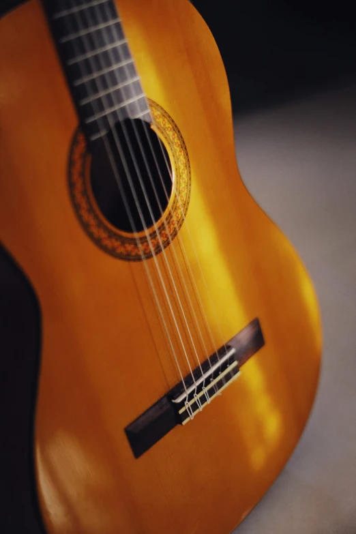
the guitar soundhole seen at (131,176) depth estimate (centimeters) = 59.4
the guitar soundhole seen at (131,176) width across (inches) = 3.4
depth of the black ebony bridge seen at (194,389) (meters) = 0.630
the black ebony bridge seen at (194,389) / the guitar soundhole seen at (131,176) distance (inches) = 7.3
